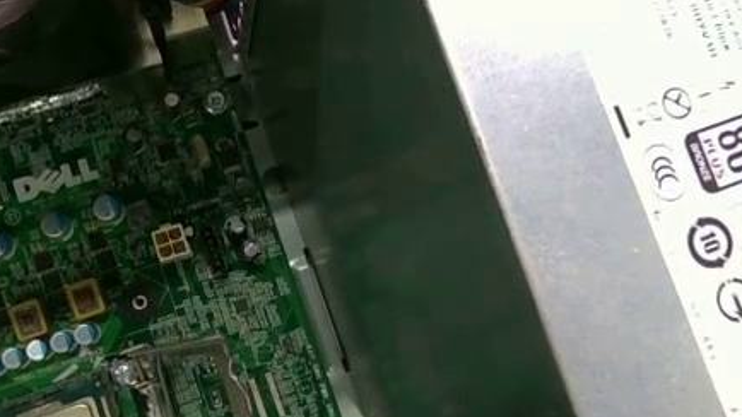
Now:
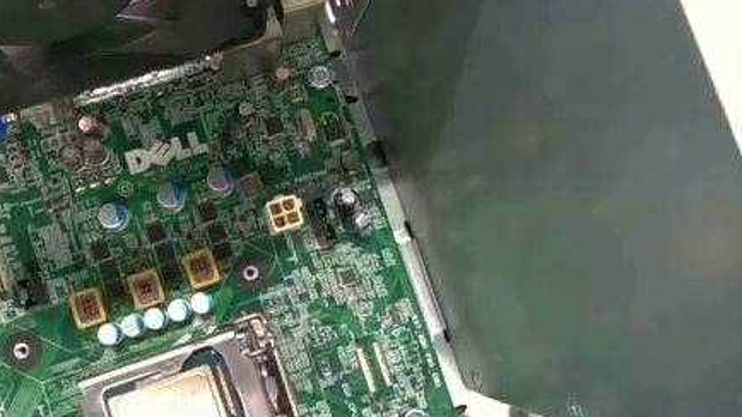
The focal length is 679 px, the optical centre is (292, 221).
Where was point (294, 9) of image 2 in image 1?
[176, 36]
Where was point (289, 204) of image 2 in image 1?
[176, 233]
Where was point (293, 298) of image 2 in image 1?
[183, 328]
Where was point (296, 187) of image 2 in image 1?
[189, 214]
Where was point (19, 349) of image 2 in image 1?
out of view
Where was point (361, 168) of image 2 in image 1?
[256, 195]
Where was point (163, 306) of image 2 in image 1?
[45, 338]
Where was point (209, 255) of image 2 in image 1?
[94, 285]
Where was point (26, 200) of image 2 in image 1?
out of view
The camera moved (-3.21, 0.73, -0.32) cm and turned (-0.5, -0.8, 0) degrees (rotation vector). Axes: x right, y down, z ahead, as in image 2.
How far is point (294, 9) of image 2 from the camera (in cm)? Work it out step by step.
Same point in image 1: (176, 36)
Lens distortion: small
Corrected for the turn = (176, 36) rotated by (0.5, 0.8, 0) degrees = (185, 30)
Shift in x = 185 - 294 = -109 px
Pixels from centre = 185 - 292 = -107 px
Depth = (focal length * move right - pixels from centre * move ahead) / shift = (679 * (-3.21) - (-107) * (-0.32)) / (-109) = (-2179.59 - 34.24) / (-109) = -2213.83 / (-109) = 20.3 cm
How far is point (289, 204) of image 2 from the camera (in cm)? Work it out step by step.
Same point in image 1: (176, 233)
Lens distortion: small
Corrected for the turn = (176, 233) rotated by (0.5, 0.8, 0) degrees = (186, 227)
Shift in x = 186 - 289 = -103 px
Pixels from centre = 186 - 292 = -106 px
Depth = (focal length * move right - pixels from centre * move ahead) / shift = (679 * (-3.21) - (-106) * (-0.32)) / (-103) = (-2179.59 - 33.92) / (-103) = -2213.51 / (-103) = 21.5 cm
